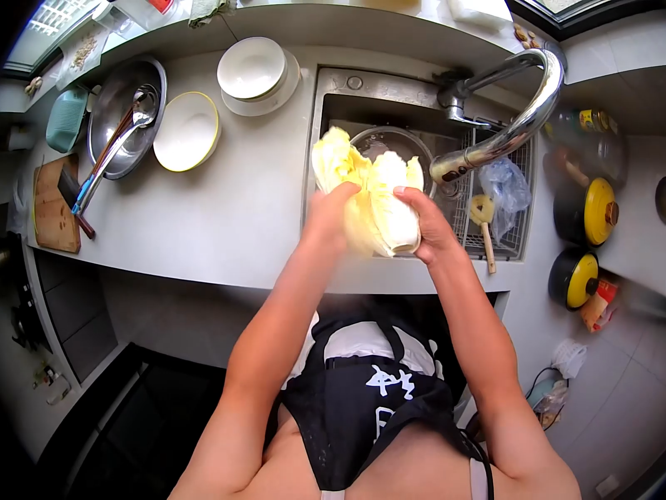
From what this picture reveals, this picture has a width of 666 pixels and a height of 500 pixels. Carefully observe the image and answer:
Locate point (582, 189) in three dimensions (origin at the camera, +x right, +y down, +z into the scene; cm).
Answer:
(65.5, -15.4, 41.9)

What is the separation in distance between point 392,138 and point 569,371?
1.222 metres

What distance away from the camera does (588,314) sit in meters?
0.573

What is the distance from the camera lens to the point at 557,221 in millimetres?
570

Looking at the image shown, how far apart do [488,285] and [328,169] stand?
0.573m

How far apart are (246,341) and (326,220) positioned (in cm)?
19.8

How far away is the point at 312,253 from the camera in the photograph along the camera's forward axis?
33.4cm

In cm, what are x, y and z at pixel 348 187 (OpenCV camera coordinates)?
(2.1, -9.1, 36.5)

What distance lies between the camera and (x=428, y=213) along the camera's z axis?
0.328 meters

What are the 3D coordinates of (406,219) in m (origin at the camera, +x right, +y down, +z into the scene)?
(0.103, -0.043, 0.349)

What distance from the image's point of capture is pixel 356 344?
0.452 meters

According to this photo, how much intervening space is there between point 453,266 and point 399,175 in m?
0.154

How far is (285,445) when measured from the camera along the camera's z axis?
0.229 meters

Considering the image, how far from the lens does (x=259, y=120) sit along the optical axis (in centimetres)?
51.0

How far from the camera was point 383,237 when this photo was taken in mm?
379

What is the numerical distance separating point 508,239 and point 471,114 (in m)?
0.399

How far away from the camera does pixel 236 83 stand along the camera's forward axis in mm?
388

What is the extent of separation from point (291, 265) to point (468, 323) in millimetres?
256
